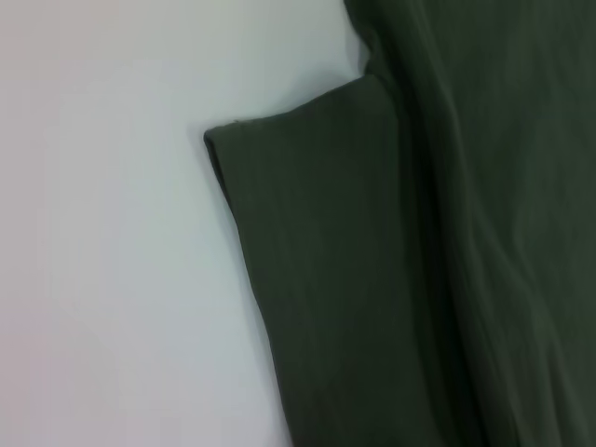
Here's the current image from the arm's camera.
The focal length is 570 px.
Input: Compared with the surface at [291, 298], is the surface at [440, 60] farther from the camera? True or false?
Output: true
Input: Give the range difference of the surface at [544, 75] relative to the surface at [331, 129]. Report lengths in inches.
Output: 2.9
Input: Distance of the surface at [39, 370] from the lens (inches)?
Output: 6.3
